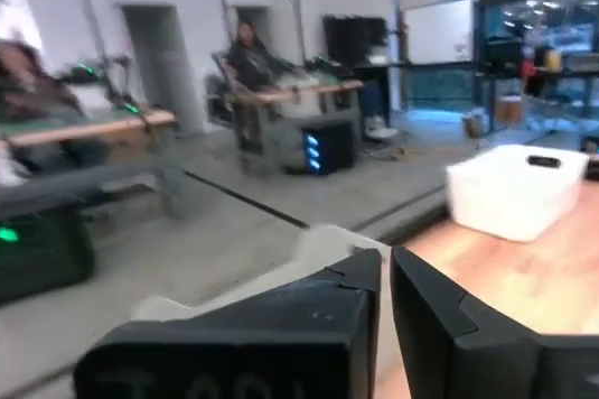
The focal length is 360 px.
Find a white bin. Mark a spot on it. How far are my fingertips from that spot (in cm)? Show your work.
Where the fingertips would meet: at (383, 264), depth ≈ 11.0 cm
White bin: at (511, 196), depth ≈ 46.1 cm
Forward = object depth - fingertip depth = 46.1 - 11.0 = 35.1 cm
Right of the fingertips ≈ 19.5 cm
Down from the fingertips ≈ -2.5 cm
Total distance = sqrt(forward^2 + right^2 + down^2) = sqrt(35.1^2 + 19.5^2 + (-2.5)^2) = 40.2 cm
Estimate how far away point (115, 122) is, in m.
2.263
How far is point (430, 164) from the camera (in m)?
3.575
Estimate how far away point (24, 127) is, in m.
2.146
